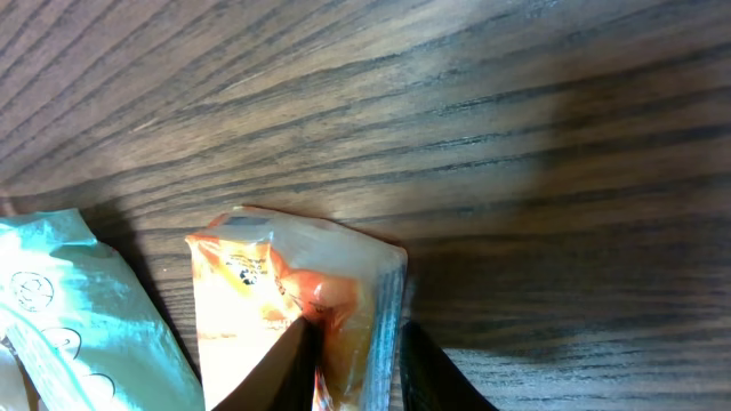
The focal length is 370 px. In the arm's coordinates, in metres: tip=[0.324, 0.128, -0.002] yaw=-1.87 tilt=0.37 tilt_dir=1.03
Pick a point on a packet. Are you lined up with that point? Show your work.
Packet: at (288, 267)
Spot straight below the gripper: (361, 339)
Gap right in the picture ≈ -0.017 m
Gap up in the picture ≈ 0.020 m
Picture right, in the arm's axes = (cos(yaw), sin(yaw)) = (cos(-1.87), sin(-1.87)) = (-0.295, -0.956)
Picture up, in the arm's axes = (-sin(yaw), cos(yaw)) = (0.956, -0.295)
Move = gap right · picture right + gap up · picture up = -0.017 · (-0.295, -0.956) + 0.020 · (0.956, -0.295) = (0.024, 0.010) m
New position = tip + move = (0.324, 0.128) + (0.024, 0.010) = (0.348, 0.138) m
Distance to move = √(0.024² + 0.010²) = 0.026 m
Lined up (within 0.02 m)? 0.026 ≥ 0.02, so no
